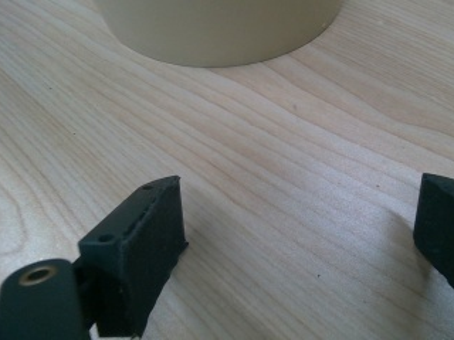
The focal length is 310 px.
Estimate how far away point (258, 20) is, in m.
0.125
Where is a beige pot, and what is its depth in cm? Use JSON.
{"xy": [207, 33], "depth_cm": 12.5}
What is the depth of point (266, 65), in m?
0.142
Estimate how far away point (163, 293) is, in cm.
9.4
